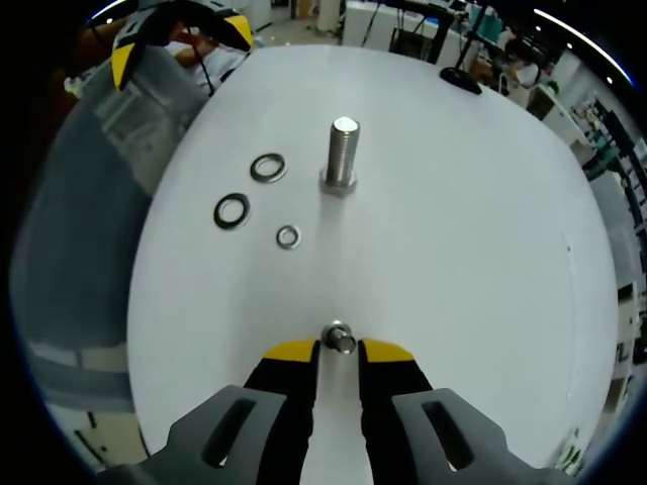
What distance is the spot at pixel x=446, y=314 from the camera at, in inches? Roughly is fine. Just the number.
6

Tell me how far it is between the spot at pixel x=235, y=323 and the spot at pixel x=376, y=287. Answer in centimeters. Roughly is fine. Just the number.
11

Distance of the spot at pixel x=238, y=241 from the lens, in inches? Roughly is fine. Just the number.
6

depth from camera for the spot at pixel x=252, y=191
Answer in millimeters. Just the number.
173

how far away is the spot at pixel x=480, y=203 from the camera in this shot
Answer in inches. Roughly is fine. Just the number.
7

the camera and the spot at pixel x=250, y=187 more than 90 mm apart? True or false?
True

